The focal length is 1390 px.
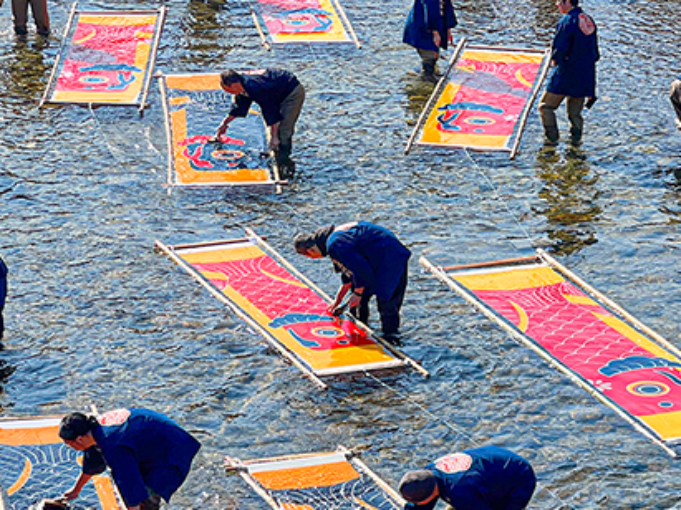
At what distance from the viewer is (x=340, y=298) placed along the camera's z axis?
15.6 metres

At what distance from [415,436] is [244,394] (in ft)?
6.33

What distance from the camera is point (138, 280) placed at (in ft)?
56.2

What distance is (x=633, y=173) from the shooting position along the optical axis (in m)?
20.3

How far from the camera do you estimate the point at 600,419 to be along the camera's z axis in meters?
14.4

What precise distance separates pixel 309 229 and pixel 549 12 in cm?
1040

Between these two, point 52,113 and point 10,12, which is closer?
point 52,113

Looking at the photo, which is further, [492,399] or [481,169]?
[481,169]

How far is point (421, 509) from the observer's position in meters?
11.2

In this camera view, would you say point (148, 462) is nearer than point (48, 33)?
Yes

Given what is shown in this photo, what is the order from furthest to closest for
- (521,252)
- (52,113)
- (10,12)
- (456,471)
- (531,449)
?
(10,12) > (52,113) > (521,252) > (531,449) > (456,471)

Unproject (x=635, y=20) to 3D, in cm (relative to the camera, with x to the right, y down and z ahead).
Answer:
(562, -446, 2664)

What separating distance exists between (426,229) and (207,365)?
440 centimetres

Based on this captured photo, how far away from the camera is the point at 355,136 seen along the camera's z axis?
2129 cm

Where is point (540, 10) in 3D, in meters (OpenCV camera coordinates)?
(3.86, -4.70, 26.92)

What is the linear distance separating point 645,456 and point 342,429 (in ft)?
10.0

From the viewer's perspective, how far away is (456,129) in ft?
69.0

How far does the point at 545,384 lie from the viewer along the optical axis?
15115 millimetres

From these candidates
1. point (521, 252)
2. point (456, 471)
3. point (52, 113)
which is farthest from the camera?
point (52, 113)

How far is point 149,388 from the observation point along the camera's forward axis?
1492 cm

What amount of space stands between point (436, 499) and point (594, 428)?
3546 mm

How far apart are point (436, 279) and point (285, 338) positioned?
256 centimetres

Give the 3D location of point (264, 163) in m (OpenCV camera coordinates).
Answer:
(-1.10, -1.32, 20.06)
